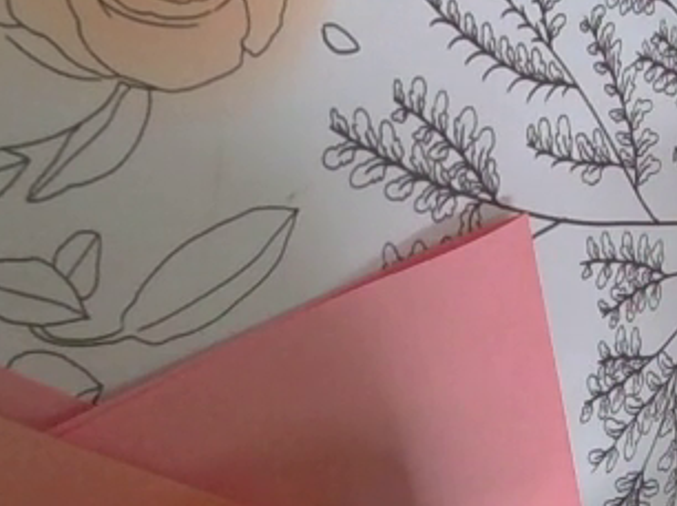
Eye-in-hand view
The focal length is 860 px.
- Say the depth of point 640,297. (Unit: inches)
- 4.8 in
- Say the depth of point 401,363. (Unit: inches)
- 3.9 in
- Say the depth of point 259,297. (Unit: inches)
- 3.5 in
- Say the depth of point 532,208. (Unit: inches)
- 4.3 in
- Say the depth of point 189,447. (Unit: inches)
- 3.3 in
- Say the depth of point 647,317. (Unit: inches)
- 4.9 in
